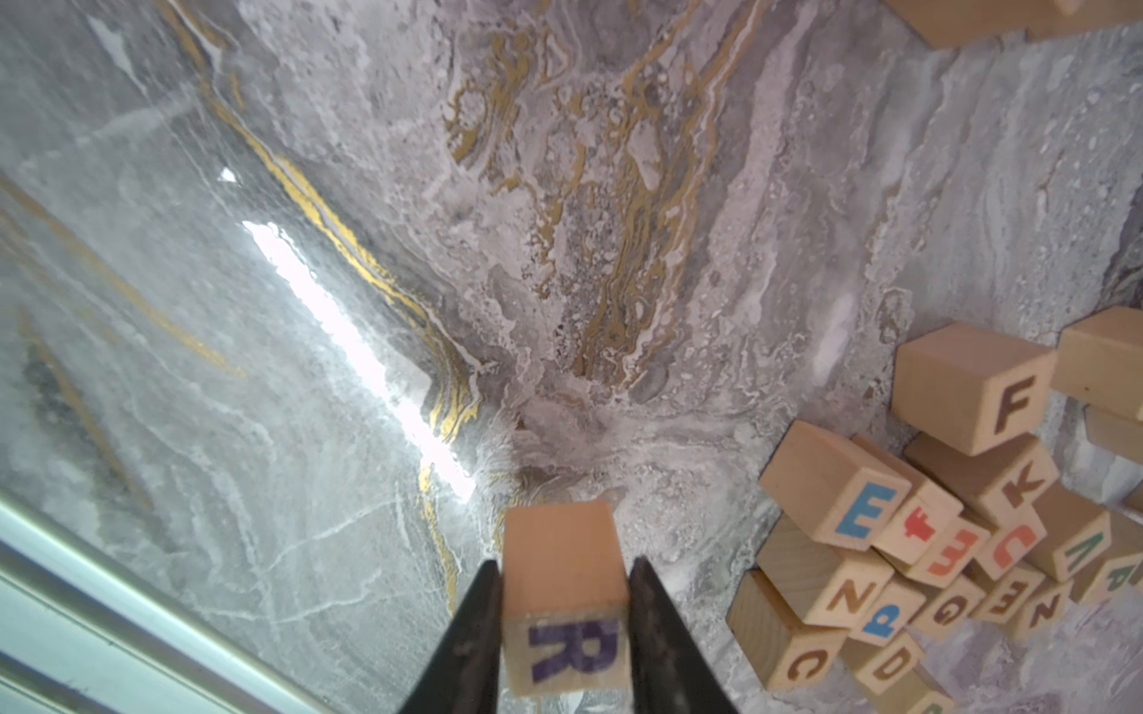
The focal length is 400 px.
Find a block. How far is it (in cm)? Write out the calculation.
Location: (970, 375)
Edge pixels: (952, 447), (985, 330)
Size in the image = √((985 - 952)² + (447 - 330)²) = 122 px
Physical size ≈ 4.2 cm
Distance = focal length × physical size / size in the image = 400 × 4.2 / 122 = 13.8 cm
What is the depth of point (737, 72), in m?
0.11
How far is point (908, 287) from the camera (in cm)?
14.7
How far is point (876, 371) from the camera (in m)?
0.16
